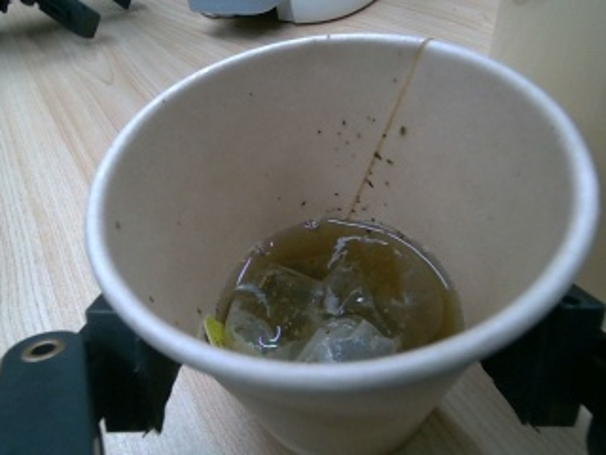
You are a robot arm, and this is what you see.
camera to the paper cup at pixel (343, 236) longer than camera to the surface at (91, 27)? No.
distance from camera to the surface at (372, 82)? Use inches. Roughly 3.6 in.
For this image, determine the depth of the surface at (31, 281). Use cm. Roughly 16.0 cm.
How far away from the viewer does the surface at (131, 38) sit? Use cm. Roughly 32.2 cm.
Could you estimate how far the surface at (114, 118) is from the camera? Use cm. Roughly 23.9 cm.
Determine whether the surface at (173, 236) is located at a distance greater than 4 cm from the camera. Yes.
